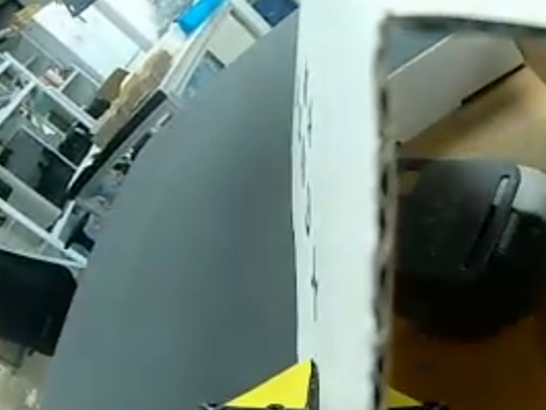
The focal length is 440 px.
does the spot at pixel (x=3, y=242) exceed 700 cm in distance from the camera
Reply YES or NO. NO
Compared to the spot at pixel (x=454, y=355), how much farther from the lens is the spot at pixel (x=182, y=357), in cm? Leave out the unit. 14.8
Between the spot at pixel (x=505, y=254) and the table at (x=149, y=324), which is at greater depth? table at (x=149, y=324)
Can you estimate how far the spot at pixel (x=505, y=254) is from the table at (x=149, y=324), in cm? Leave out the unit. 31.7
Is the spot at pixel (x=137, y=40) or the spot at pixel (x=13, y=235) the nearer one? spot at pixel (x=13, y=235)
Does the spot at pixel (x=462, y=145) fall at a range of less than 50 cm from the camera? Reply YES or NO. YES
